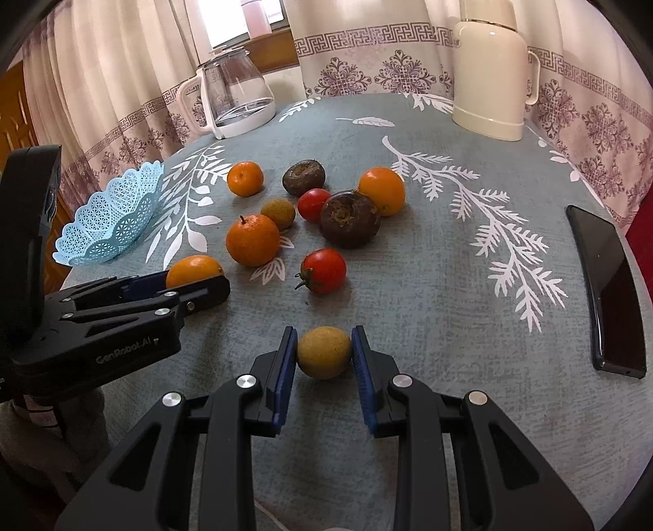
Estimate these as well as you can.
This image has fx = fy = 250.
> depth check: the basket seen at (x=110, y=221) beyond the worktop seen at (x=429, y=286)? Reply YES or NO.
YES
> Say the depth of the kettle seen at (x=237, y=98). Round it.
about 42 cm
> depth from camera for the spot at pixel (x=176, y=129)
Round it.
about 64 cm
> Tell me which of the spot at pixel (x=487, y=226) and the spot at pixel (x=304, y=140) sits nearer to the lens.
the spot at pixel (x=487, y=226)
